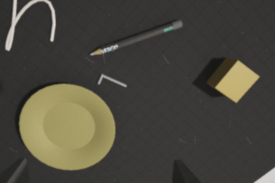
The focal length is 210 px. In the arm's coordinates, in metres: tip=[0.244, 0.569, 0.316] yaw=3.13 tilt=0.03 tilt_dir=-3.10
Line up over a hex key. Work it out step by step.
Hex key: pixel (111, 79)
Going straight down, the gripper lands at: (107, 77)
Error right in the picture ≈ 0.008 m
Error up in the picture ≈ -0.004 m
Picture right, in the arm's axes = (cos(yaw), sin(yaw)) = (cos(3.13), sin(3.13)) = (-1.000, 0.012)
Picture up, in the arm's axes = (-sin(yaw), cos(yaw)) = (-0.012, -1.000)
Move = error right × picture right + error up × picture up = 0.008 × (-1.000, 0.012) + (-0.004) × (-0.012, -1.000) = (-0.008, 0.004) m
Target = tip + move = (0.244, 0.569) + (-0.008, 0.004) = (0.236, 0.573) m
Length of the move = √((-0.008)² + 0.004²) = 0.009 m
Lined up before moving (within 0.02 m)? 0.009 < 0.02, so yes
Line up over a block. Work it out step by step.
Block: pixel (233, 78)
Going straight down, the gripper lands at: (107, 77)
Error right in the picture ≈ 0.194 m
Error up in the picture ≈ 0.003 m
Picture right, in the arm's axes = (cos(yaw), sin(yaw)) = (cos(3.13), sin(3.13)) = (-1.000, 0.012)
Picture up, in the arm's axes = (-sin(yaw), cos(yaw)) = (-0.012, -1.000)
Move = error right × picture right + error up × picture up = 0.194 × (-1.000, 0.012) + 0.003 × (-0.012, -1.000) = (-0.194, -0.001) m
Target = tip + move = (0.244, 0.569) + (-0.194, -0.001) = (0.050, 0.568) m
Length of the move = √((-0.194)² + (-0.001)²) = 0.194 m
Lined up before moving (within 0.02 m)? 0.194 ≥ 0.02, so no
